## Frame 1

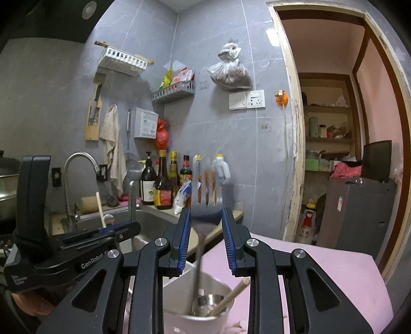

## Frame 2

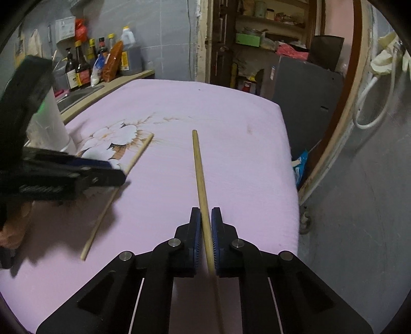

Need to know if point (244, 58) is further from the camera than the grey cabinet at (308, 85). yes
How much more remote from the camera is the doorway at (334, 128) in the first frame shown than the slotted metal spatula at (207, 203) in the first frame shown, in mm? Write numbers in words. one thousand two hundred three millimetres
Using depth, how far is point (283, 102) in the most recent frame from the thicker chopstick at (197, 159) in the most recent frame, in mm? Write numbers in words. nine hundred forty-six millimetres
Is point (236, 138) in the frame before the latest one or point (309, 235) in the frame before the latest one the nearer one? point (236, 138) in the frame before the latest one
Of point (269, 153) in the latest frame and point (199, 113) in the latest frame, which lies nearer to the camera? point (269, 153) in the latest frame
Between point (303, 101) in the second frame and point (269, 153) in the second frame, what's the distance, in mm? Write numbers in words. nine hundred twenty millimetres
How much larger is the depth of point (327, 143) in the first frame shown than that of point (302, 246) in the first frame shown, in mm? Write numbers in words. one thousand fifty-six millimetres
